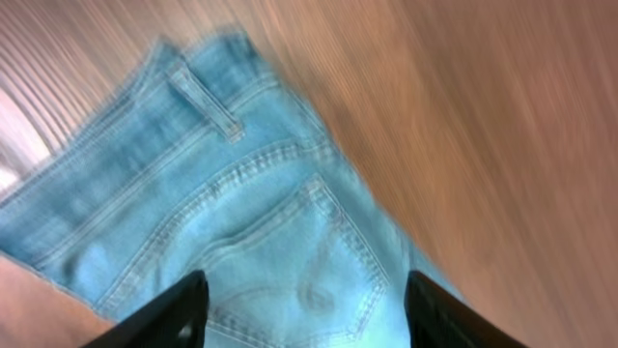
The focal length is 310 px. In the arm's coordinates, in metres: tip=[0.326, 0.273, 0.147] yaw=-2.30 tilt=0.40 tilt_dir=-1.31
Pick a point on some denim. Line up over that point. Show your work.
Denim: at (203, 180)
Where the gripper would land: (263, 191)
Gap right in the picture ≈ -0.045 m
Gap up in the picture ≈ 0.010 m
Picture right, in the arm's axes = (cos(yaw), sin(yaw)) = (cos(-2.30), sin(-2.30)) = (-0.666, -0.746)
Picture up, in the arm's axes = (-sin(yaw), cos(yaw)) = (0.746, -0.666)
Move = gap right × picture right + gap up × picture up = -0.045 × (-0.666, -0.746) + 0.010 × (0.746, -0.666) = (0.037, 0.027) m
Target = tip + move = (0.326, 0.273) + (0.037, 0.027) = (0.363, 0.300) m
Length of the move = √(0.037² + 0.027²) = 0.046 m
Lined up before the move (within 0.02 m)? 0.046 ≥ 0.02, so no
